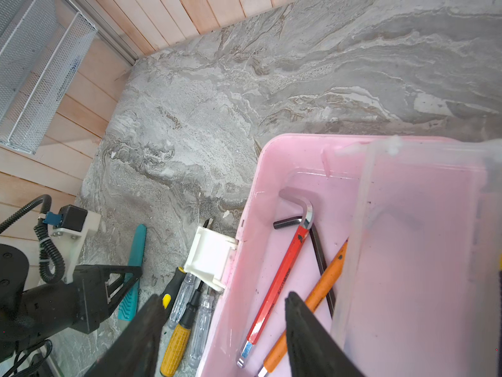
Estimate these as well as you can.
Input: Tell me whether the jaws would still fall short of the pale pink tool kit box near <262, 156> once pushed 7.9 in along their axis. (yes/no)
Output: no
Input: Tell me whether the jaws would still fall short of the teal utility knife near <137, 248> once pushed 6 in along their axis. (yes/no)
Output: yes
Input: Looking at the gripper, is the pale pink tool kit box near <262, 156> off to its left or its right?
Output: right
